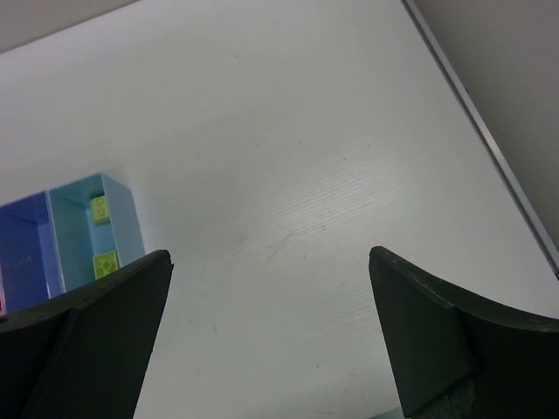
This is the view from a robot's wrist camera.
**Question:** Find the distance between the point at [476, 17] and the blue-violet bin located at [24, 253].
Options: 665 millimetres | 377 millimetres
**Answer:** 665 millimetres

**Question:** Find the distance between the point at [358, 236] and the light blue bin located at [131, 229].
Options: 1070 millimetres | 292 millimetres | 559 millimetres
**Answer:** 292 millimetres

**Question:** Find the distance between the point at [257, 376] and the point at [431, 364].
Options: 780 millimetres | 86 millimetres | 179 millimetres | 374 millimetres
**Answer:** 374 millimetres

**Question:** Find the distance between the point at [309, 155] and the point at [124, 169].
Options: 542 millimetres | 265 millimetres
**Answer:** 265 millimetres

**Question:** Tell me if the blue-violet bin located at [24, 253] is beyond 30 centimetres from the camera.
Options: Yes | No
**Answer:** Yes

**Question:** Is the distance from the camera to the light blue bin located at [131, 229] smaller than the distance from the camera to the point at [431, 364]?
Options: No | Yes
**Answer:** No

